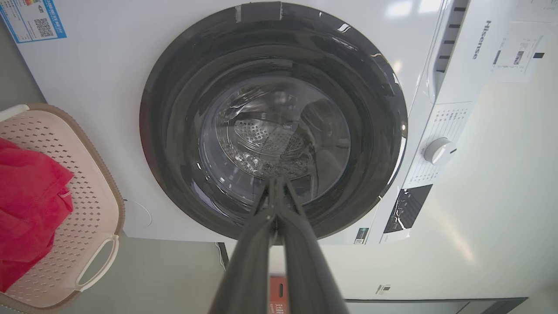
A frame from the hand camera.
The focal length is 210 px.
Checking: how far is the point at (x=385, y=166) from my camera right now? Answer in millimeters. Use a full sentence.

The point at (x=385, y=166) lies at roughly 369 mm from the camera.

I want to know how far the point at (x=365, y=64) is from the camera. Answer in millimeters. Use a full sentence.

The estimated depth of the point at (x=365, y=64) from the camera is 289 mm.

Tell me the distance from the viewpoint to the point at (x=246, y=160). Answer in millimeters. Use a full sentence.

Measured from the camera, the point at (x=246, y=160) is 461 mm away.

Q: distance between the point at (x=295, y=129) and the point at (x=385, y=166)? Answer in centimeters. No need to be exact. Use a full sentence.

Measured in 3D, the distance from the point at (x=295, y=129) to the point at (x=385, y=166) is 18 cm.

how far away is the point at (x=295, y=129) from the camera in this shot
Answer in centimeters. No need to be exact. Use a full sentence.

Along the camera's viewing axis, the point at (x=295, y=129) is 42 cm out.

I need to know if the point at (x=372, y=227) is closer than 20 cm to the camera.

no

